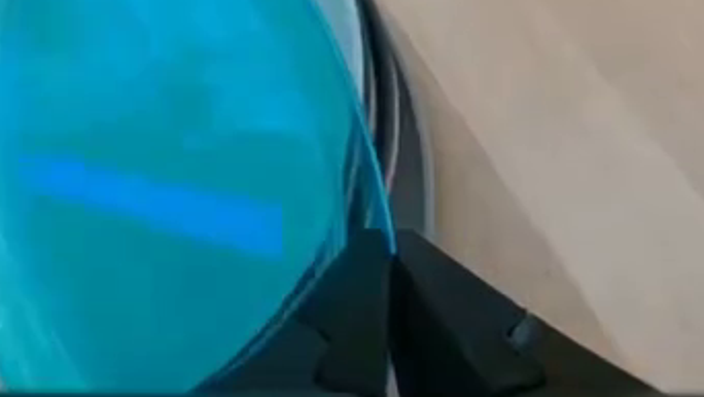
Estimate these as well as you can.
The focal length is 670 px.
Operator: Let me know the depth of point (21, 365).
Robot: 19.7 centimetres
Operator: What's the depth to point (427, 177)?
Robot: 22.3 centimetres
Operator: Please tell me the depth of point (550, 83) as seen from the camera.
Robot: 22.2 centimetres
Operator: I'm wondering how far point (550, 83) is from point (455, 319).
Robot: 16.5 centimetres
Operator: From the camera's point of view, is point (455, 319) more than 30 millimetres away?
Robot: Yes
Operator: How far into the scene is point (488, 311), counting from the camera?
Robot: 7.7 centimetres
